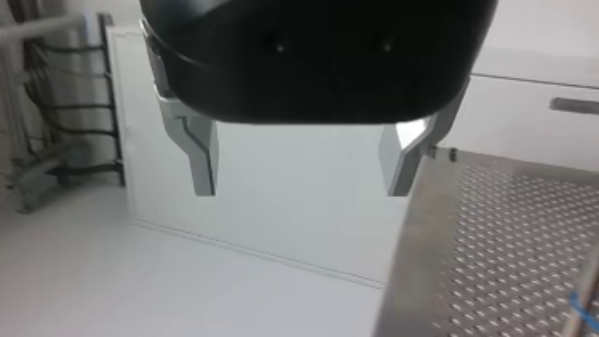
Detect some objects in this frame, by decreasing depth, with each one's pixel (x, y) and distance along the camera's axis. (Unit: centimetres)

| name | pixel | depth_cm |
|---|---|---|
| white panel | [315, 195] | 144.4 |
| white drawer | [516, 120] | 116.8 |
| perforated metal tray | [487, 245] | 53.8 |

